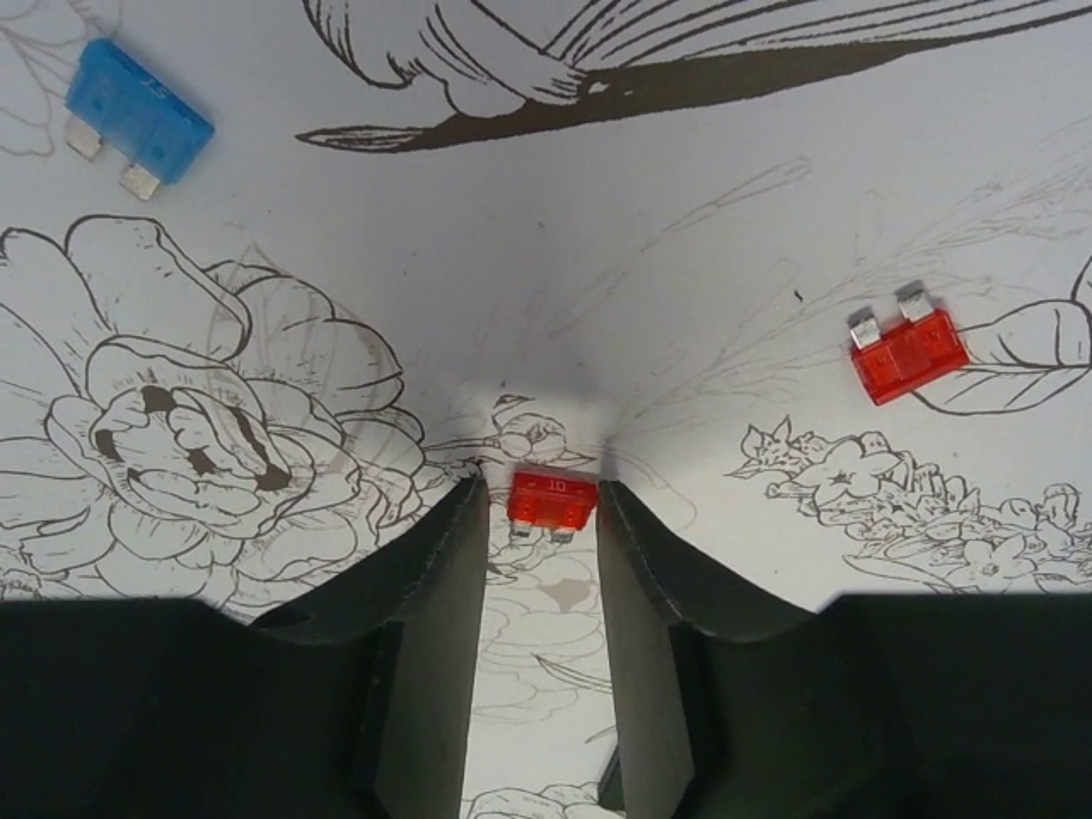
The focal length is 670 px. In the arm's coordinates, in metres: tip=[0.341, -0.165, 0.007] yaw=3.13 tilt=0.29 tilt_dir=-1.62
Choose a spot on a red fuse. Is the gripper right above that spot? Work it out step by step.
Red fuse: at (918, 350)
Going straight down, the gripper lands at: (518, 492)
Offset right in the picture ~ 0.078 m
Offset up in the picture ~ 0.038 m
Picture right, in the arm's axes = (cos(yaw), sin(yaw)) = (cos(3.13), sin(3.13)) = (-1.000, 0.012)
Picture up, in the arm's axes = (-sin(yaw), cos(yaw)) = (-0.012, -1.000)
Move = offset right * picture right + offset up * picture up = 0.078 * (-1.000, 0.012) + 0.038 * (-0.012, -1.000) = (-0.078, -0.037) m
Target = tip + move = (0.341, -0.165) + (-0.078, -0.037) = (0.263, -0.202) m
Length of the move = sqrt((-0.078)**2 + (-0.037)**2) = 0.086 m
Lined up (within 0.02 m)? 0.086 >= 0.02, so no
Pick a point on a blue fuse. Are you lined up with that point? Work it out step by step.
Blue fuse: at (123, 110)
Going straight down, the gripper lands at: (518, 492)
Offset right in the picture ~ -0.060 m
Offset up in the picture ~ 0.080 m
Picture right, in the arm's axes = (cos(yaw), sin(yaw)) = (cos(3.13), sin(3.13)) = (-1.000, 0.012)
Picture up, in the arm's axes = (-sin(yaw), cos(yaw)) = (-0.012, -1.000)
Move = offset right * picture right + offset up * picture up = -0.060 * (-1.000, 0.012) + 0.080 * (-0.012, -1.000) = (0.059, -0.081) m
Target = tip + move = (0.341, -0.165) + (0.059, -0.081) = (0.400, -0.246) m
Length of the move = sqrt(0.059**2 + (-0.081)**2) = 0.100 m
Lined up (within 0.02 m)? 0.100 >= 0.02, so no
